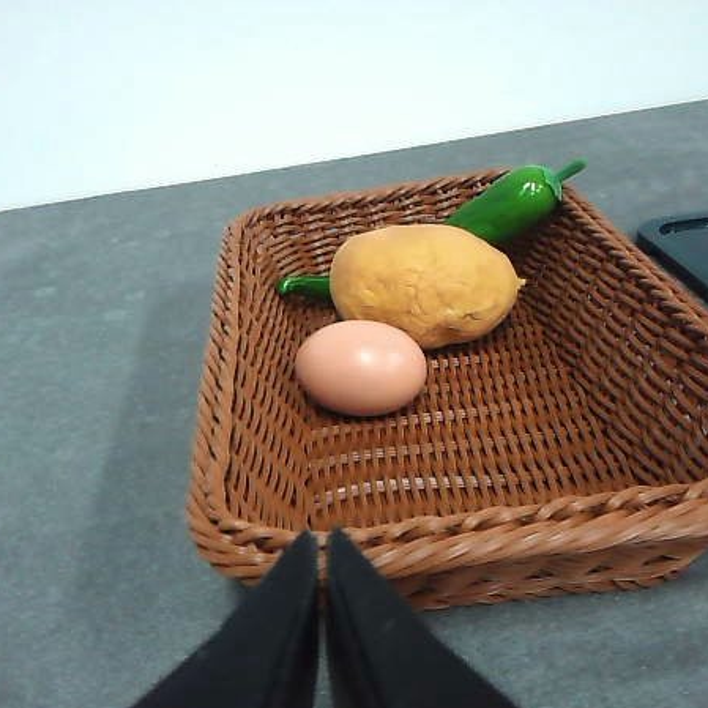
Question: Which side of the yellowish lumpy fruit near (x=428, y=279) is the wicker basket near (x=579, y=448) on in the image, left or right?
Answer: right

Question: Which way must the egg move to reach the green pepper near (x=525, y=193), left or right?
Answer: right

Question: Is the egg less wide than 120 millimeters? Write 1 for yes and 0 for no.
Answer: 1

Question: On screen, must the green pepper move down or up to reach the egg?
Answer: down

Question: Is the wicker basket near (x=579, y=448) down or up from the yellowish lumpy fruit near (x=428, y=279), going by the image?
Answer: down

